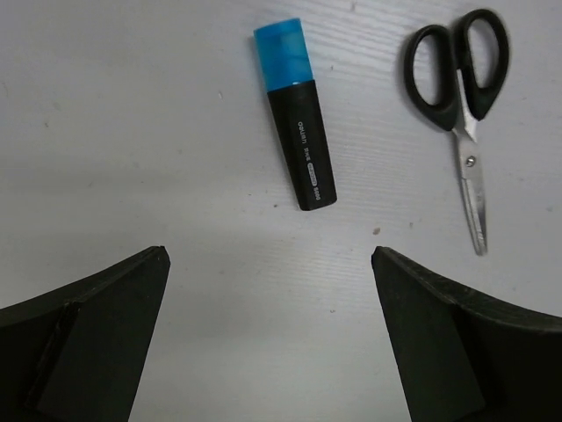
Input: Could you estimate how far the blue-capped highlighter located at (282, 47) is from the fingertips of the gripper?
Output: About 107 millimetres.
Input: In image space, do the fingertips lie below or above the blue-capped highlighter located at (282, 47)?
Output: Below.
